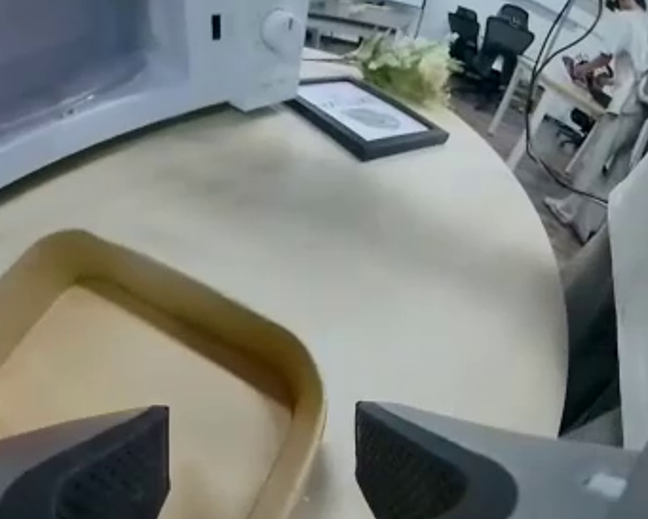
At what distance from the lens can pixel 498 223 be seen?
0.273 meters

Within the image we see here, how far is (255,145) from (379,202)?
133 mm

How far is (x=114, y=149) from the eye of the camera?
9.00 inches

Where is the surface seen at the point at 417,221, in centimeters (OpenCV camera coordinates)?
(8.0, -3.2, 24.6)

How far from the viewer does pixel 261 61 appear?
25.1 centimetres

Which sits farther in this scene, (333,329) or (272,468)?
(333,329)

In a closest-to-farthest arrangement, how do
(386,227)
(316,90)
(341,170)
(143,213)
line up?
(143,213)
(386,227)
(341,170)
(316,90)

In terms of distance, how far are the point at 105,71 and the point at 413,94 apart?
17.46 inches

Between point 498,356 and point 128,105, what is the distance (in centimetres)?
36.2

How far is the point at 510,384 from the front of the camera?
0.172 metres

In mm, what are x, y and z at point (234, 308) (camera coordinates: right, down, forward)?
(-43, 24, 133)

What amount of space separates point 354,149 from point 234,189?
134 mm

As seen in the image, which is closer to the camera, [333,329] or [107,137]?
[333,329]

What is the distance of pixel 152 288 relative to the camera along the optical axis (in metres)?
0.141

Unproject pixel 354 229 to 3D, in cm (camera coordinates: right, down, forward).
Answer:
(2.4, -2.3, 22.4)

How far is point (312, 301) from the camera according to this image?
178mm

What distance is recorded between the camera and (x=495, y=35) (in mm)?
2621

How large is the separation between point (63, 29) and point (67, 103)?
23.3 centimetres

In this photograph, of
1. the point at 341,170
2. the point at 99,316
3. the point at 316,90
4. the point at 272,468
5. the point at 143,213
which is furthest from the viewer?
the point at 316,90

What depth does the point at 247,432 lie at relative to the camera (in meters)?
0.122

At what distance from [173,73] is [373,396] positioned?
1.113ft

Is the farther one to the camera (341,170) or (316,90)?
(316,90)

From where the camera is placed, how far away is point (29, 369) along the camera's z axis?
0.335 ft
